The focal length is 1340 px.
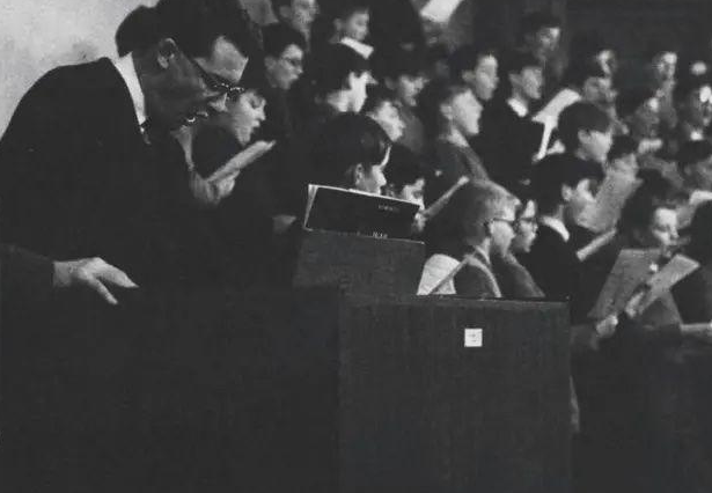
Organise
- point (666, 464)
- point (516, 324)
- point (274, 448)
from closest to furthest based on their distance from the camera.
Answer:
point (274, 448) < point (516, 324) < point (666, 464)

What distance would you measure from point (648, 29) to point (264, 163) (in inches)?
306

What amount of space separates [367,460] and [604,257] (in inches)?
113

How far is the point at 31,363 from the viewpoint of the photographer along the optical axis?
221cm

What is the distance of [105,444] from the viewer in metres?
2.11

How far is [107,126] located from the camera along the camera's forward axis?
267cm

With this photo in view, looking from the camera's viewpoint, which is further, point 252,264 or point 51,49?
point 51,49

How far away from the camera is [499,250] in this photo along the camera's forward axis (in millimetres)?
4235

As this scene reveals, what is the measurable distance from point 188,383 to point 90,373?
7.2 inches

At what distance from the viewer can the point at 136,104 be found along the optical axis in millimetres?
2752

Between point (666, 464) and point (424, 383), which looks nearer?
point (424, 383)

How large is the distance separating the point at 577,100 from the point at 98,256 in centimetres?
368

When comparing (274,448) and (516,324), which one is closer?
(274,448)

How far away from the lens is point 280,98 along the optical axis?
4088 millimetres

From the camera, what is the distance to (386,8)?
5434 millimetres

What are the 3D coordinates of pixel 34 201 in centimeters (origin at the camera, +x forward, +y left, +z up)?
(258, 63, 9)

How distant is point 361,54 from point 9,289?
95.1 inches

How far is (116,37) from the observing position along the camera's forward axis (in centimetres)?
361

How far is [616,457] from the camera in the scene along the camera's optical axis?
15.2 ft

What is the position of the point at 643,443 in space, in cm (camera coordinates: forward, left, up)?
(459, -98, -68)

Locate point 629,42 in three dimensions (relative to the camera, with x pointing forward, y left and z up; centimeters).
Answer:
(1094, -221, 165)

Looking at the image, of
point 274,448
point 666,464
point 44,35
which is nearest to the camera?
point 274,448

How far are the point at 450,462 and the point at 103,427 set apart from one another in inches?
23.2
